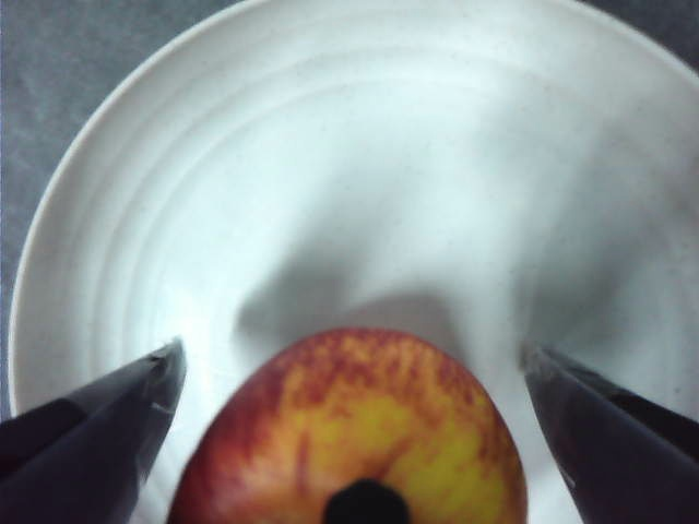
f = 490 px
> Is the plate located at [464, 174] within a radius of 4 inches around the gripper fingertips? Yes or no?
Yes
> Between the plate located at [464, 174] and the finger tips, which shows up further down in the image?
The finger tips
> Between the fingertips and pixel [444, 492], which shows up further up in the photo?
The fingertips
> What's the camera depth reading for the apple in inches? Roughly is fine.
3
